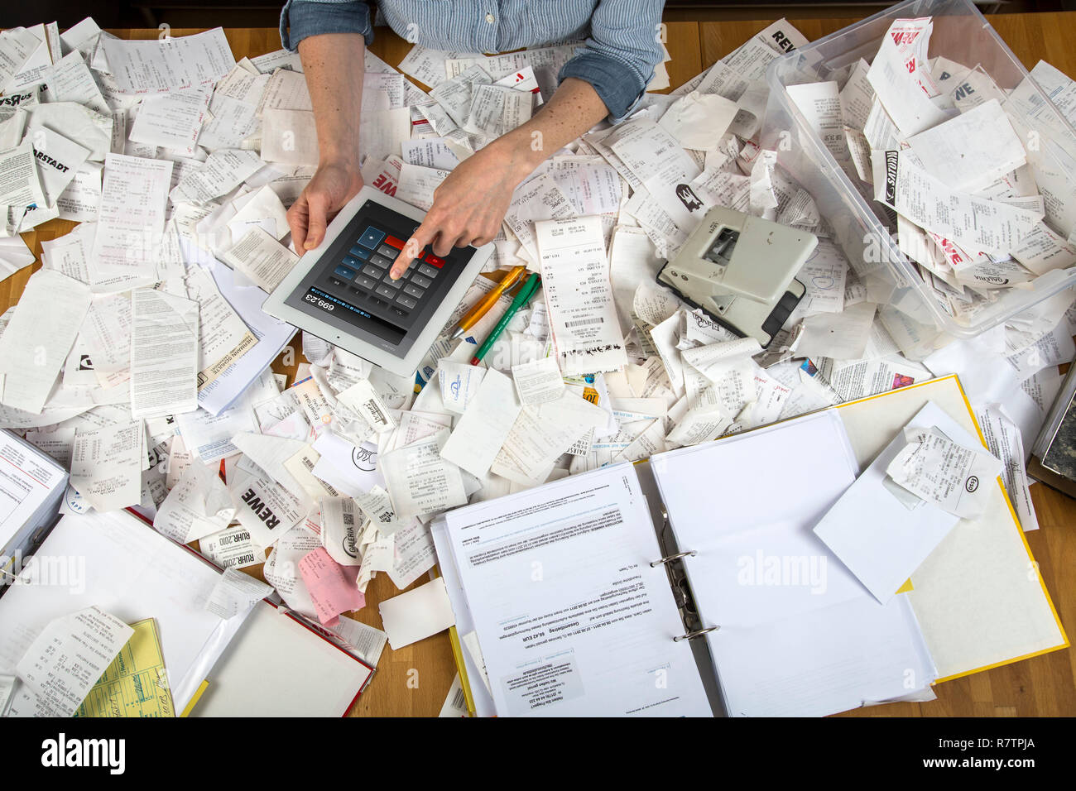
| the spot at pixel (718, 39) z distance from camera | 115.7 centimetres |
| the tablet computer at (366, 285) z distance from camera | 95.6 centimetres |
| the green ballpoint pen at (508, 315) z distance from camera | 104.6 centimetres |
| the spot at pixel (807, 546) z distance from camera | 98.4 centimetres |
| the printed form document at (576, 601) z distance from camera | 97.2 centimetres |
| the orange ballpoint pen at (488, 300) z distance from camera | 104.6 centimetres |
